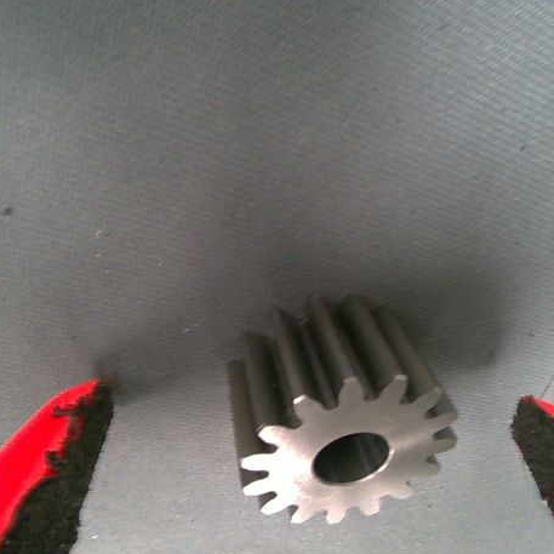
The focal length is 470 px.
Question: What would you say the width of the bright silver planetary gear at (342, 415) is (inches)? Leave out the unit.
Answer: 1.5

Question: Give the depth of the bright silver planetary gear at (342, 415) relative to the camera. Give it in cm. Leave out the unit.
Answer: 7.8

